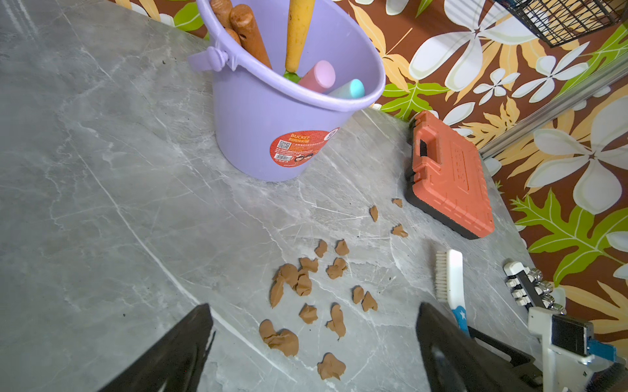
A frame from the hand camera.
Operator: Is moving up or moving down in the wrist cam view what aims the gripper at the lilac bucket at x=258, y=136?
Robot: up
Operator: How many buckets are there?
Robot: Just one.
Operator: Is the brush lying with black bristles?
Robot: No, its bristles are white.
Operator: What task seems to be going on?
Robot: The robot seems to be cleaning up small brown pieces scattered on the grey surface, perhaps with the brush.
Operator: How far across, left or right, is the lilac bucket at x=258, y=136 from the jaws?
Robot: left by 6.1 cm
